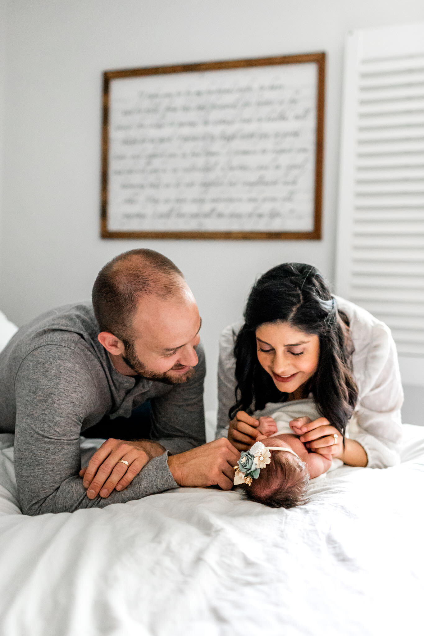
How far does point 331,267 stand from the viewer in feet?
7.41

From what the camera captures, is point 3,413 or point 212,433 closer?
point 3,413

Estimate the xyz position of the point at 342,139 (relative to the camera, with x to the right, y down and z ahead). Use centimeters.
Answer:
(55, -75, 214)

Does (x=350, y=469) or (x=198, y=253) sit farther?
(x=198, y=253)

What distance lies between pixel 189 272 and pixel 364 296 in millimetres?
817

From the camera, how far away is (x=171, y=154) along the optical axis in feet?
8.02

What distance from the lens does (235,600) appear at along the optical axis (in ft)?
2.36

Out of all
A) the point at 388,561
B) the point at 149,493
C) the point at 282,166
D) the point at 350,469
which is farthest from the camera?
the point at 282,166

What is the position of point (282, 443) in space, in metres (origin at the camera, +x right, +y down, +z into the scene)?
(0.18, 0.32, 1.29)

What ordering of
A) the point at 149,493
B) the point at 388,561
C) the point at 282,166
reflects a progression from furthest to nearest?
the point at 282,166 → the point at 149,493 → the point at 388,561

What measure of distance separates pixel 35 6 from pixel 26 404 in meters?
2.38

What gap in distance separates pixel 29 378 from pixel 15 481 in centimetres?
28

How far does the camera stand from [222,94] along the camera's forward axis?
2.35m

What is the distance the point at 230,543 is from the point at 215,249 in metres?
1.68

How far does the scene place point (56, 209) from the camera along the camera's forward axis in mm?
2654

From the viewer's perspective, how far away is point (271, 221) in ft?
7.55

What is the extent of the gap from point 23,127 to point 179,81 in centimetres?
90

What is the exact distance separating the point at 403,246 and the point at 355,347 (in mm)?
732

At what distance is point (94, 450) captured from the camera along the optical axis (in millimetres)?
1513

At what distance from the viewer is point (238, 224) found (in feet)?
7.71

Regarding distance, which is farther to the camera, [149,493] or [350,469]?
[350,469]

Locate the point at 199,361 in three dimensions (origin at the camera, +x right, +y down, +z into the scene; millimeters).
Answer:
(-39, 133, 1562)

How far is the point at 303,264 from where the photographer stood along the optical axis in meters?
1.45
